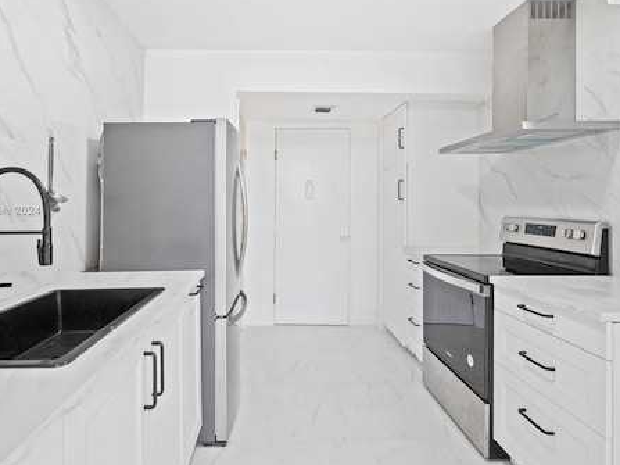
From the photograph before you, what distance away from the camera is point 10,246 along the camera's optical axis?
170 cm

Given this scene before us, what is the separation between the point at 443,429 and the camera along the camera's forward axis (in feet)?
8.54

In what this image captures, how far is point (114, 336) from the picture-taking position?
46.9 inches

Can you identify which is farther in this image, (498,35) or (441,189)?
(441,189)

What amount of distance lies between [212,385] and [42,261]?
1.22m

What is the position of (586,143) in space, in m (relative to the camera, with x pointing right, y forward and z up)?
(1.45, 2.44, 0.47)

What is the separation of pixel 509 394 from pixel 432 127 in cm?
233

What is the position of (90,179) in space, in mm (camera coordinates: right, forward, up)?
(-1166, 2443, 282)

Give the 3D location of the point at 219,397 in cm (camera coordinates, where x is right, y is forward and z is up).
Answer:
(-46, 239, -83)

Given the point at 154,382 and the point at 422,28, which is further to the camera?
the point at 422,28

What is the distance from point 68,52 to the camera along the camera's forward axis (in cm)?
213

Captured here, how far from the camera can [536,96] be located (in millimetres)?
2496

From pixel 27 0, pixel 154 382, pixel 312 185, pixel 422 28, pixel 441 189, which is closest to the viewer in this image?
pixel 154 382

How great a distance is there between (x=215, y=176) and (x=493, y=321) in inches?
59.4

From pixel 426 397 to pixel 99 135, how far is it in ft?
8.31

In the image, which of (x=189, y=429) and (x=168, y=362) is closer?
(x=168, y=362)

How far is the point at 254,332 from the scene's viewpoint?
4.56 m

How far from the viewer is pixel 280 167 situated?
4.77m

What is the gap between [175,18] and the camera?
2.79 meters

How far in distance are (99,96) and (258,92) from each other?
1.21 m

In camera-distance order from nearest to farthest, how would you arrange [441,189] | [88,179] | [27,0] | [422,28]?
[27,0] → [88,179] → [422,28] → [441,189]

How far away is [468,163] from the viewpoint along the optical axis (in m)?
3.81

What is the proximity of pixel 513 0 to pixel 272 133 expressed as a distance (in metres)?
2.68
